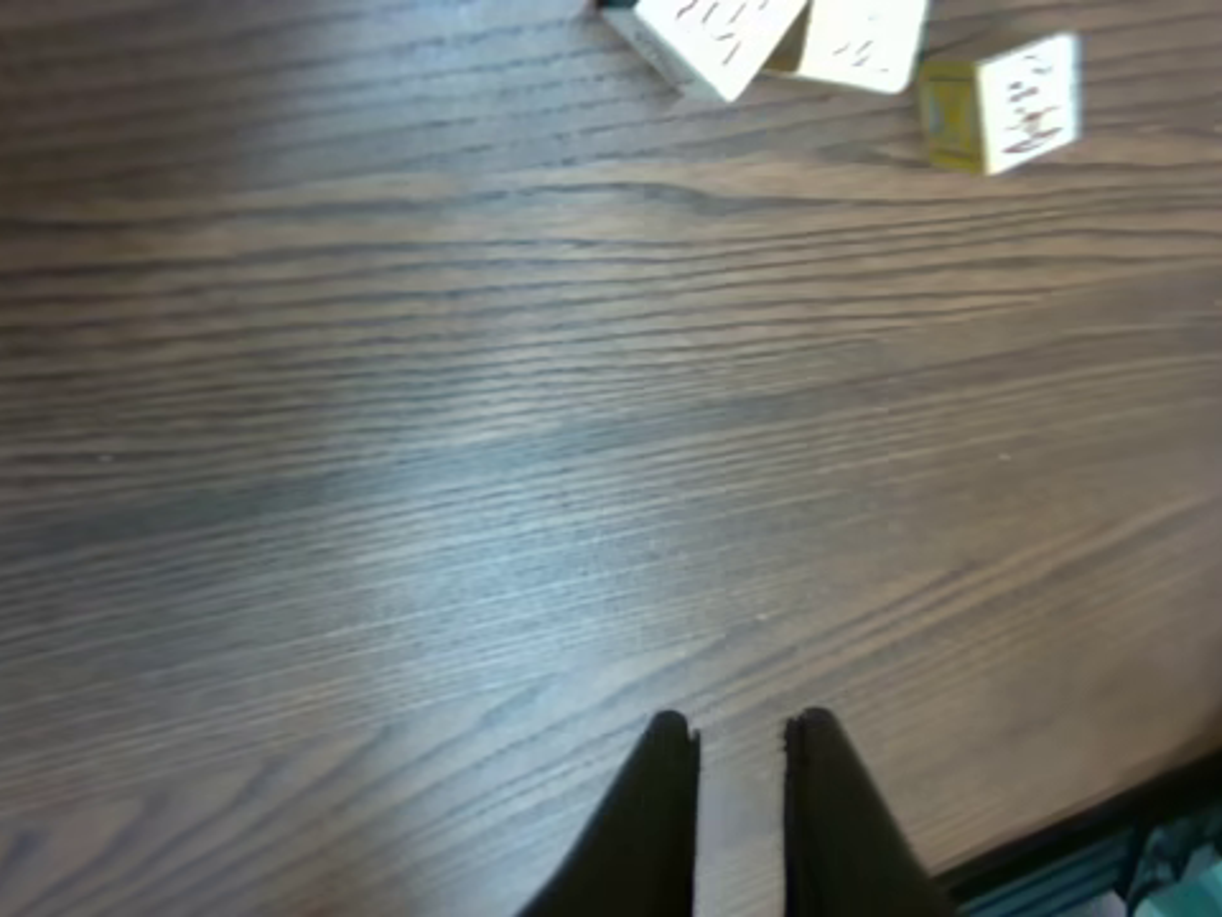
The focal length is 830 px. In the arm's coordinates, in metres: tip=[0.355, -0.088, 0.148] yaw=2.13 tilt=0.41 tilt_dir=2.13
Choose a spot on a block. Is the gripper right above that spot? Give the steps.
Block: pixel (999, 105)
Where the gripper would land: (493, 351)
Offset right in the picture: about 0.134 m
Offset up in the picture: about 0.061 m
Picture right, in the arm's axes = (cos(yaw), sin(yaw)) = (cos(2.13), sin(2.13)) = (-0.531, 0.848)
Picture up, in the arm's axes = (-sin(yaw), cos(yaw)) = (-0.848, -0.531)
Move = offset right * picture right + offset up * picture up = 0.134 * (-0.531, 0.848) + 0.061 * (-0.848, -0.531) = (-0.123, 0.081) m
Goal = tip + move = (0.355, -0.088) + (-0.123, 0.081) = (0.232, -0.007) m
Length of the move = sqrt((-0.123)^2 + 0.081^2) = 0.147 m
Lined up (within 0.02 m)? 0.147 >= 0.02, so no
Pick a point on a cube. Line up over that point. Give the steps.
Cube: pixel (854, 42)
Where the gripper would land: (493, 351)
Offset right in the picture: about 0.087 m
Offset up in the picture: about 0.075 m
Picture right, in the arm's axes = (cos(yaw), sin(yaw)) = (cos(2.13), sin(2.13)) = (-0.531, 0.848)
Picture up, in the arm's axes = (-sin(yaw), cos(yaw)) = (-0.848, -0.531)
Move = offset right * picture right + offset up * picture up = 0.087 * (-0.531, 0.848) + 0.075 * (-0.848, -0.531) = (-0.110, 0.034) m
Goal = tip + move = (0.355, -0.088) + (-0.110, 0.034) = (0.245, -0.054) m
Length of the move = sqrt((-0.110)^2 + 0.034^2) = 0.115 m
Lined up to begin with (within 0.02 m)? 0.115 >= 0.02, so no
